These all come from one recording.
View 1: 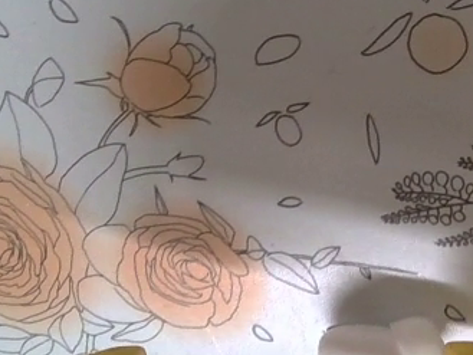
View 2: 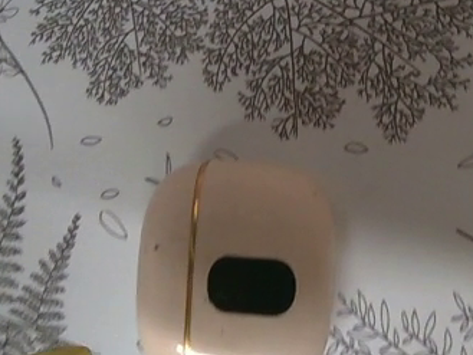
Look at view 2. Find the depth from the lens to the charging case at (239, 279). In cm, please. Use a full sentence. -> Measured from the camera, the charging case at (239, 279) is 12.1 cm away.
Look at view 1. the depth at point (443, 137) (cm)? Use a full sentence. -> The distance between the camera and point (443, 137) comes out to 8.9 cm.
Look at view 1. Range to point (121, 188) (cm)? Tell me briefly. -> Point (121, 188) lies at roughly 11.2 cm from the camera.
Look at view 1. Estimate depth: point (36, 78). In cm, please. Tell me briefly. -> The range from the camera to point (36, 78) is 10.9 cm.
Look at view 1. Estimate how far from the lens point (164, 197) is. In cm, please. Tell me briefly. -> Point (164, 197) sits 11.0 cm from the camera.
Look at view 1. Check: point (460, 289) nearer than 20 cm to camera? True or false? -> true
